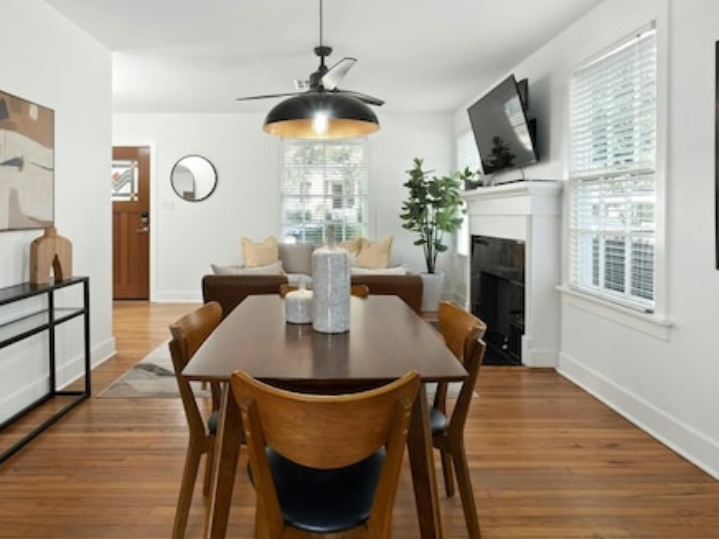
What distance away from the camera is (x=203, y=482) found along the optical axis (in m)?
2.31

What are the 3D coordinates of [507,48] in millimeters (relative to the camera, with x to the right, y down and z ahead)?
(1144, -1731, 4319)

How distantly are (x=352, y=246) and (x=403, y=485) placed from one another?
4.36 m

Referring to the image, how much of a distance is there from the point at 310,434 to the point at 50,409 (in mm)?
2552

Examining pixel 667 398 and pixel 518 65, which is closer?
pixel 667 398

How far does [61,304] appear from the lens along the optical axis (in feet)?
11.5

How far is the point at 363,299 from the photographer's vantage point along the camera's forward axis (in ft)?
9.12

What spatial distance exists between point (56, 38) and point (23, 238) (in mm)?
1325

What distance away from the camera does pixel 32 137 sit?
3004mm

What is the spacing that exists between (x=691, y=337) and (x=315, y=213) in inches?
191

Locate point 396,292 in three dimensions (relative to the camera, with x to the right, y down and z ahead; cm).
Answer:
(25, 16, 391)

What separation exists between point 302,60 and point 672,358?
331cm

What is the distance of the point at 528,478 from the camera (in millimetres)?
2453

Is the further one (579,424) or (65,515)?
(579,424)

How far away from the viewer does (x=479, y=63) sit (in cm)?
474

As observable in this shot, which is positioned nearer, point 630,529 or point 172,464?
point 630,529

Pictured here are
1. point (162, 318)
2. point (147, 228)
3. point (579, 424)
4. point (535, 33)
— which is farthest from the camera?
point (147, 228)

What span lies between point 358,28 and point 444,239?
3.74 metres

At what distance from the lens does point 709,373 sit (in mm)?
2616

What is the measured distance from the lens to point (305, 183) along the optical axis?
6921 millimetres

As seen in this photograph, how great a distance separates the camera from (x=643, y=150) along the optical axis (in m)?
3.07

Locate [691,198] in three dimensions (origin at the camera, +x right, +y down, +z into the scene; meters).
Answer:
(1.54, -0.34, 2.68)

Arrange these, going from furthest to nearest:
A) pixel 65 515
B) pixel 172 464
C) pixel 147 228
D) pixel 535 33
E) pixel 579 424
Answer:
pixel 147 228
pixel 535 33
pixel 579 424
pixel 172 464
pixel 65 515
